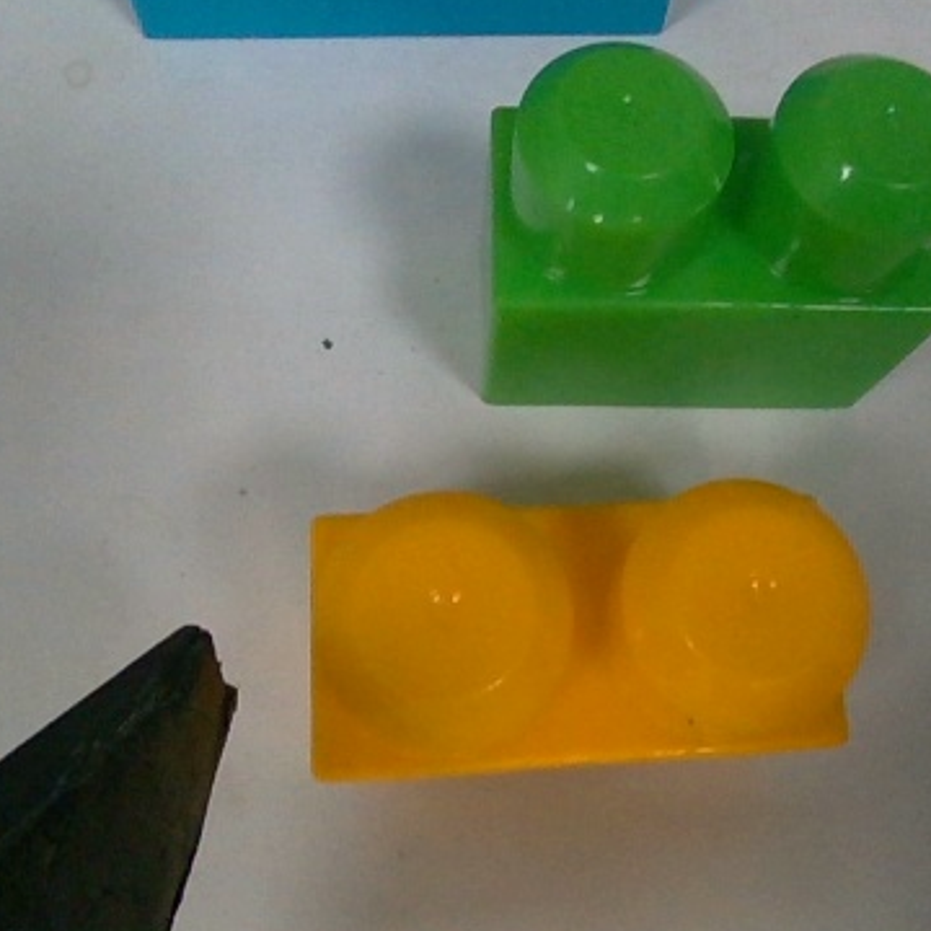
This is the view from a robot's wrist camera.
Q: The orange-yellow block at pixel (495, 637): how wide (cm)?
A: Looks like 2.9 centimetres.
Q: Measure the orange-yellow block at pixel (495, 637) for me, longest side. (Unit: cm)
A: I'd guess 5.5 centimetres.
